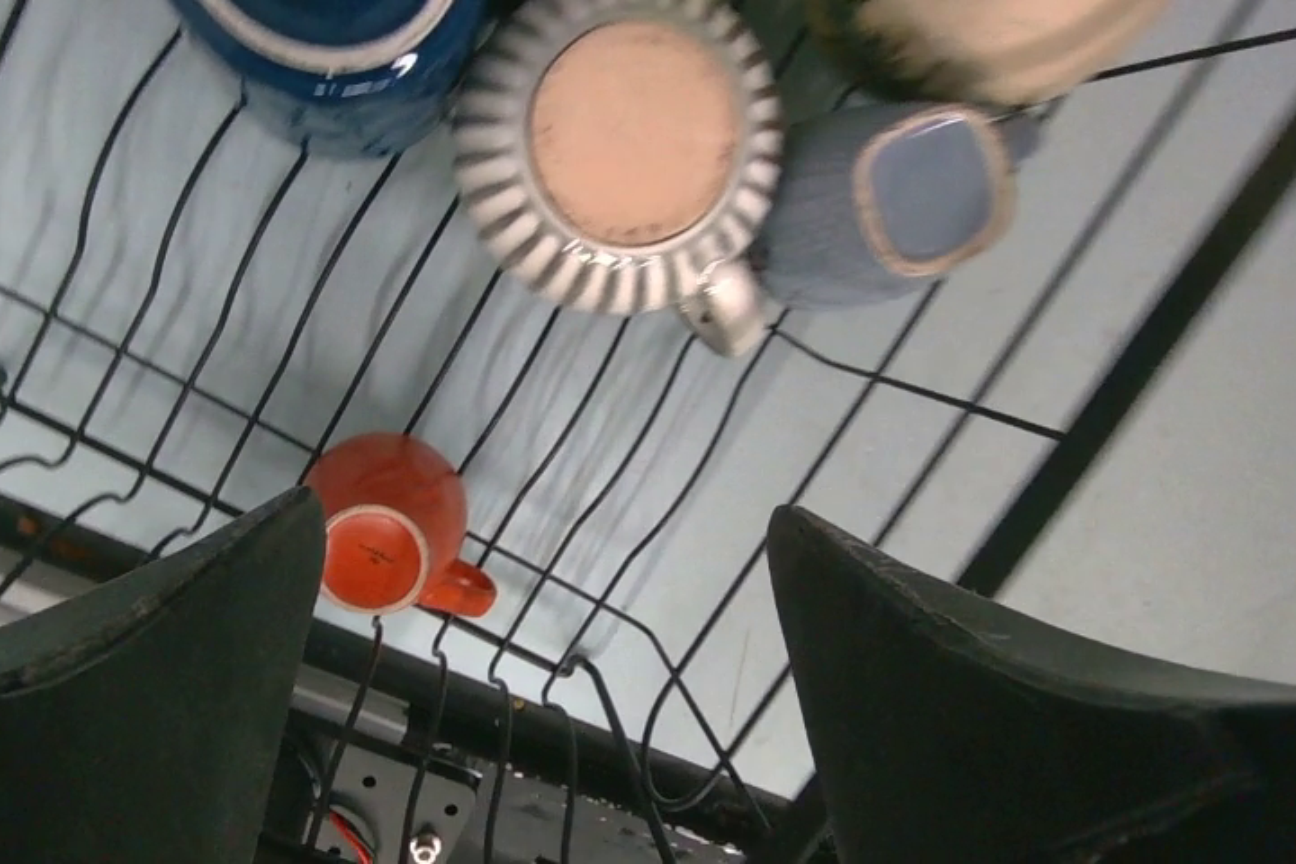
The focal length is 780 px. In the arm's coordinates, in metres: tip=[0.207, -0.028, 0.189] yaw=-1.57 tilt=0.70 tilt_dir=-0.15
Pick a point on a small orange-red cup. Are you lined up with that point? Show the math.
Small orange-red cup: at (384, 481)
Where the gripper would land, going straight down: (491, 398)
Offset right in the image ≈ -0.040 m
Offset up in the image ≈ -0.019 m
Image right, in the arm's axes = (cos(yaw), sin(yaw)) = (cos(-1.57), sin(-1.57)) = (0.001, -1.000)
Image up, in the arm's axes = (-sin(yaw), cos(yaw)) = (1.000, 0.001)
Move = offset right · image right + offset up · image up = -0.040 · (0.001, -1.000) + (-0.019) · (1.000, 0.001) = (-0.019, 0.040) m
Target = tip + move = (0.207, -0.028) + (-0.019, 0.040) = (0.188, 0.012) m
Distance to move = √((-0.019)² + 0.040²) = 0.044 m
Lined up (within 0.02 m)? 0.044 ≥ 0.02, so no
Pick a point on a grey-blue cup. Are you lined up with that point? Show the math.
Grey-blue cup: at (897, 188)
Where the gripper would land, going straight down: (491, 398)
Offset right in the image ≈ 0.105 m
Offset up in the image ≈ 0.072 m
Image right, in the arm's axes = (cos(yaw), sin(yaw)) = (cos(-1.57), sin(-1.57)) = (0.001, -1.000)
Image up, in the arm's axes = (-sin(yaw), cos(yaw)) = (1.000, 0.001)
Move = offset right · image right + offset up · image up = 0.105 · (0.001, -1.000) + 0.072 · (1.000, 0.001) = (0.072, -0.105) m
Target = tip + move = (0.207, -0.028) + (0.072, -0.105) = (0.279, -0.133) m
Distance to move = √(0.072² + (-0.105)²) = 0.127 m
Lined up (within 0.02 m)? 0.127 ≥ 0.02, so no
